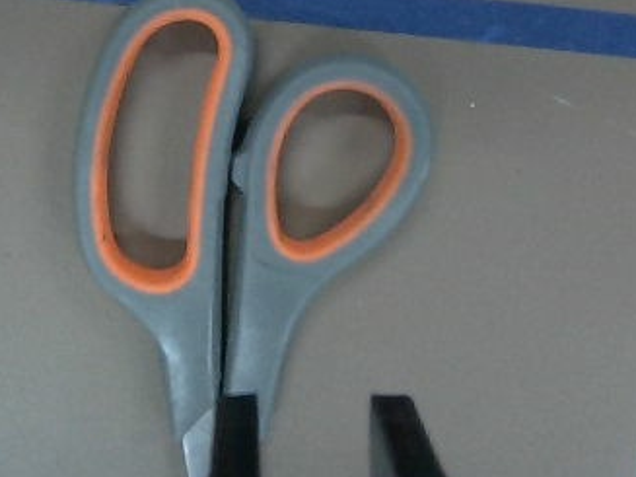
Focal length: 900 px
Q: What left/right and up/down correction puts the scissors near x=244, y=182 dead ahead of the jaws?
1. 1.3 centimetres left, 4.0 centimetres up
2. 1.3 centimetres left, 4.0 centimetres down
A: 1
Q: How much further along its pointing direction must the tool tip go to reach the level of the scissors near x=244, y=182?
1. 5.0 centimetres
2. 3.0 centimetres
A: 1
